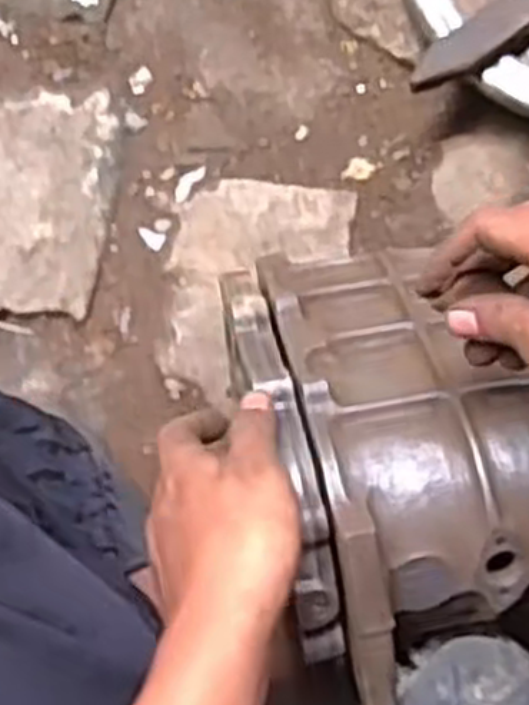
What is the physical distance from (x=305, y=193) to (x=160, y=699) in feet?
1.496

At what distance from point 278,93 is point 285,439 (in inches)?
13.79

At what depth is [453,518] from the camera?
1.756 ft

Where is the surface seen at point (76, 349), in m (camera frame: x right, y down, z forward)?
(-0.137, -0.003, 0.799)

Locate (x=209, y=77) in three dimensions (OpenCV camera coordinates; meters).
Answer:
(-0.042, -0.207, 0.808)

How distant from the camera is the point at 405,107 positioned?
0.810 m

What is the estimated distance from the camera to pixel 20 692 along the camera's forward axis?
41.7 centimetres

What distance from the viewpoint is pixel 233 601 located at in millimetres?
447

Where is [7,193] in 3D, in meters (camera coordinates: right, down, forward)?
(-0.188, -0.116, 0.791)

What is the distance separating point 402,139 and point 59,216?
0.857 feet

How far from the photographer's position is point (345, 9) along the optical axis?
31.70 inches

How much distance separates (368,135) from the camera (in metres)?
0.810

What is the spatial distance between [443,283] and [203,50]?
39.3 centimetres

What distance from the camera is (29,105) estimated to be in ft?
2.633

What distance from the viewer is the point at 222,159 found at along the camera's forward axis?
808 mm

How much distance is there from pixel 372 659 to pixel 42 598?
0.569ft

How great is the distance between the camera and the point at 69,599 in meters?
0.462

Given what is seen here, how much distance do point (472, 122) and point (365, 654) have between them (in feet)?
1.382

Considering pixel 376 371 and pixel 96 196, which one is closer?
pixel 376 371
